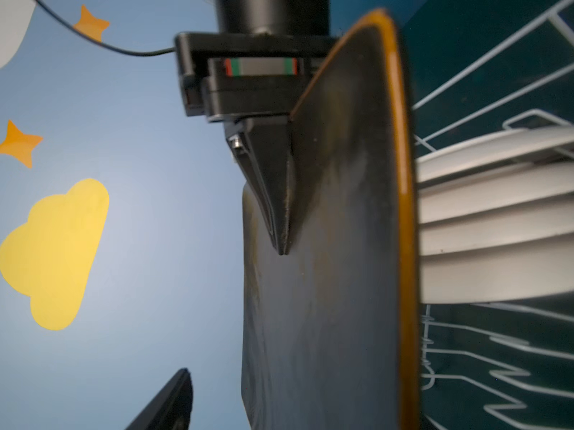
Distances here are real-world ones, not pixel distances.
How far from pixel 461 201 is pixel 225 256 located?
16.18 inches

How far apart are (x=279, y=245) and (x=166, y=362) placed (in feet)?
1.35

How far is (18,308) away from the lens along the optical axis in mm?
349

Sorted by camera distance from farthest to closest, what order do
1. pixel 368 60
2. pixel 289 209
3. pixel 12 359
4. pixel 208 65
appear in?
pixel 12 359 → pixel 289 209 → pixel 208 65 → pixel 368 60

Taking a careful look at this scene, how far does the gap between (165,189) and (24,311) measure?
277 mm

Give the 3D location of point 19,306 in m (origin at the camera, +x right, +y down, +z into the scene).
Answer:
(-0.418, 0.132, 0.350)

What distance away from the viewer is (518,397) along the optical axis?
0.736 ft

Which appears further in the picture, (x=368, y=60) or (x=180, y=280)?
(x=180, y=280)

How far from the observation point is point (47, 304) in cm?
36.1

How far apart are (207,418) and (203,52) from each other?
541 mm

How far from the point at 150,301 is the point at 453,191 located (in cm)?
46.3

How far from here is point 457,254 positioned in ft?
0.46

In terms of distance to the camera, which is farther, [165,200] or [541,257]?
[165,200]

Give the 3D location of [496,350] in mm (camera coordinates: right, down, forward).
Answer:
(215, 131, 248)

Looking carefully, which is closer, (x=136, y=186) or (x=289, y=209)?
(x=289, y=209)

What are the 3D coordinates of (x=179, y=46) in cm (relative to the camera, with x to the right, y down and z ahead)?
(-4.7, -6.8, 10.6)

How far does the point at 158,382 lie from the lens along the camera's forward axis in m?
0.40

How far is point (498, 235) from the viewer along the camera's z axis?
0.429ft

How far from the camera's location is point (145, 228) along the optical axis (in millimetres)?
429

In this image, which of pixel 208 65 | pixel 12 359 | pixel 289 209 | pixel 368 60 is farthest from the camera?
pixel 12 359

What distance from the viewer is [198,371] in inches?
16.95

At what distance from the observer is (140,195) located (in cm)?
43.5

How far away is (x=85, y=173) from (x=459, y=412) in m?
0.63
